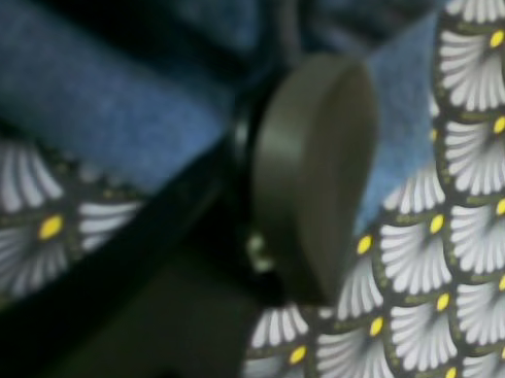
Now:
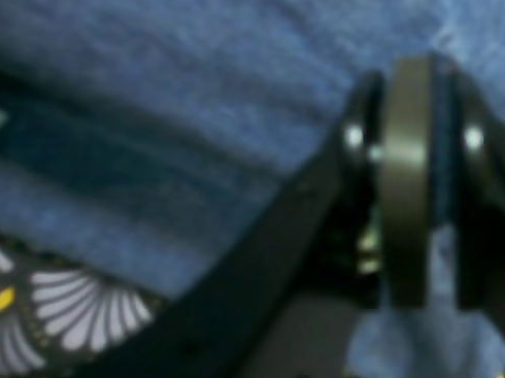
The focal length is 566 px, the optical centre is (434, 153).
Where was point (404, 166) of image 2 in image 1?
moved
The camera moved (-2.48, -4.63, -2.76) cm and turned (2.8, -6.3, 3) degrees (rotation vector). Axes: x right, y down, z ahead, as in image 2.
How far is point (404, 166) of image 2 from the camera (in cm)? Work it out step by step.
In image 1: it moved, so can't triangulate
Estimated depth: about 9.1 cm
